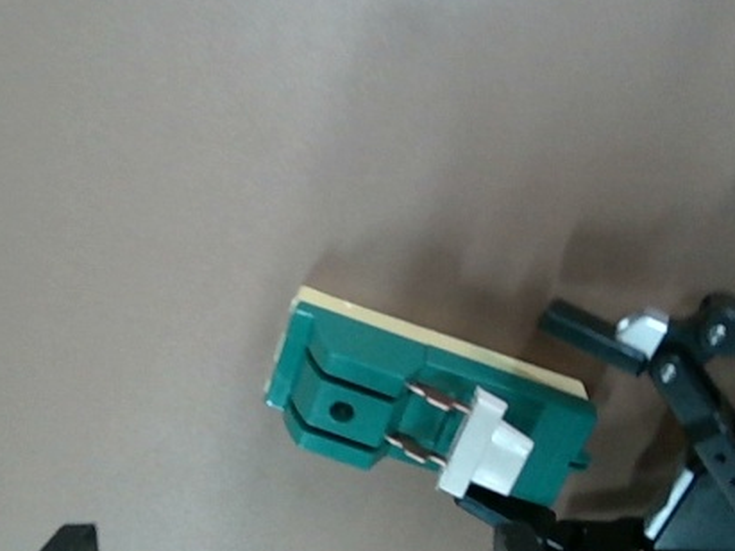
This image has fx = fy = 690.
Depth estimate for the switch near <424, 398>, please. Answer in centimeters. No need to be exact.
25cm.
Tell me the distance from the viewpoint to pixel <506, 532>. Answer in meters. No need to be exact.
0.14m.
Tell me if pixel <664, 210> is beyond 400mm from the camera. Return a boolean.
False
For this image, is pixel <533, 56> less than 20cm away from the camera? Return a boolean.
False
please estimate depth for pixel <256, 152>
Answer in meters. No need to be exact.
0.26m.
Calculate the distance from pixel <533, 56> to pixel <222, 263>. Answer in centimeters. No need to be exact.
14cm.
